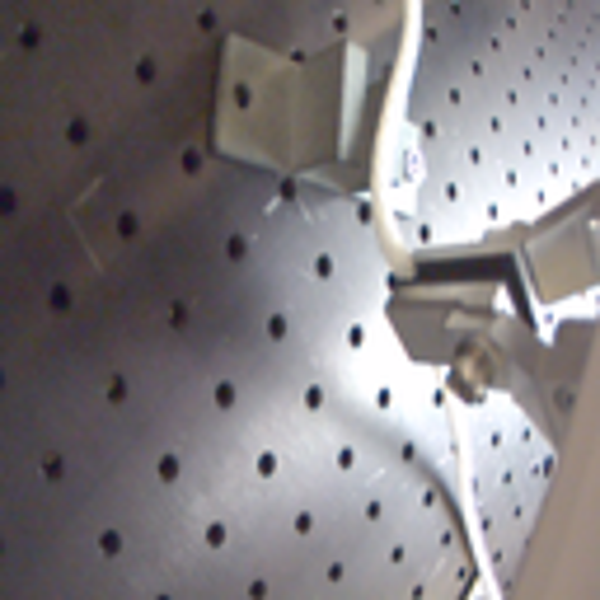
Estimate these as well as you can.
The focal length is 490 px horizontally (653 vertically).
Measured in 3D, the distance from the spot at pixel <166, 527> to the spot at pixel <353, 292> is 9.0 centimetres.
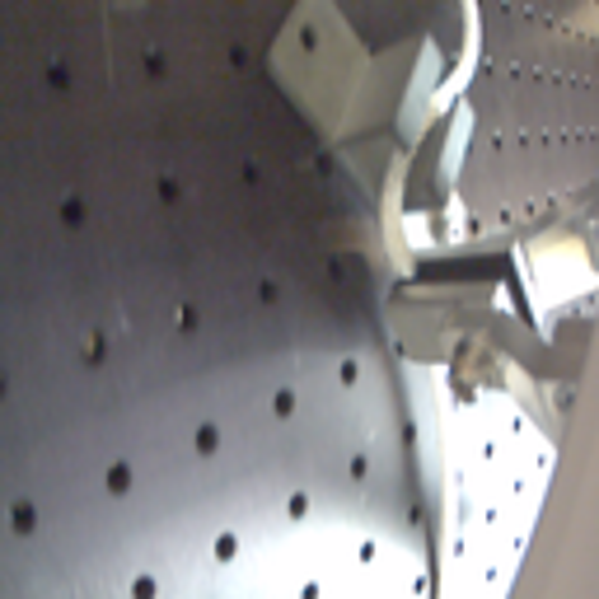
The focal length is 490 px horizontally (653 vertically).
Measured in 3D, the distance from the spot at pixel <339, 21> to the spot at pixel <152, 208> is 7.3 centimetres.
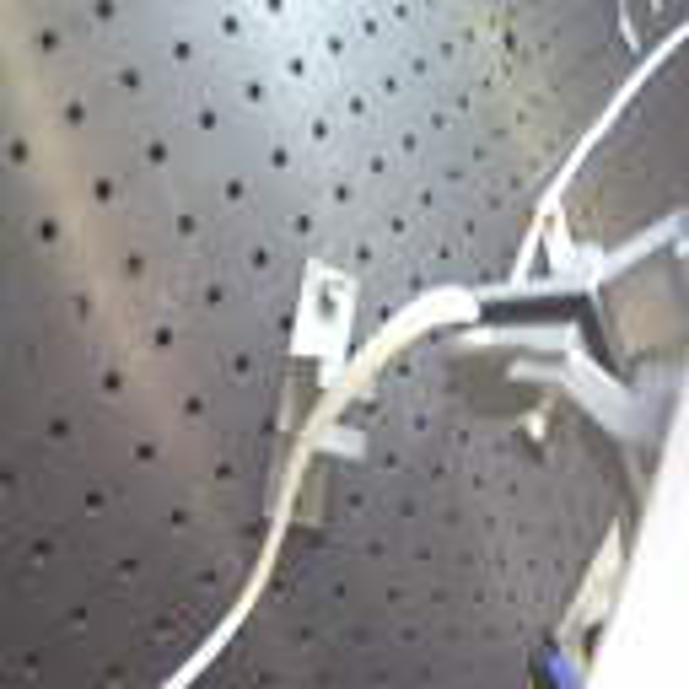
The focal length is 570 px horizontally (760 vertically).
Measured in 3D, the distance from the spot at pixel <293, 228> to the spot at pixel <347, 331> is 4.3 centimetres.
